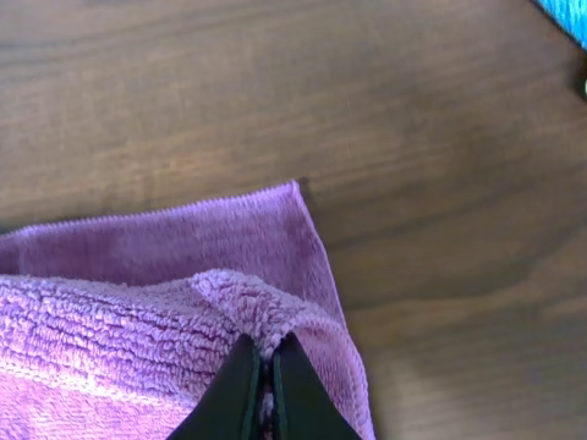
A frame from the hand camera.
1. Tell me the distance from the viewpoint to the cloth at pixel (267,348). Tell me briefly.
Roughly 83 millimeters from the viewpoint.
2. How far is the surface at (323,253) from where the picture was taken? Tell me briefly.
Close to 188 millimeters.
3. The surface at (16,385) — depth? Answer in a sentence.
I'd estimate 170 millimeters.
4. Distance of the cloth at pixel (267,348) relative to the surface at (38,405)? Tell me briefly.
Estimated: 147 millimeters.
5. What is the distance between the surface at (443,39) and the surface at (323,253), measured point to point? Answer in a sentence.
It comes to 136 millimeters.
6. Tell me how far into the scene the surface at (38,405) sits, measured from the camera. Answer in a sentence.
It's 167 millimeters away.
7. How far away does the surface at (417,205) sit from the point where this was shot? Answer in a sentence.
The surface at (417,205) sits about 193 millimeters away.
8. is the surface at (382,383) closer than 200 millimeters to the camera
yes
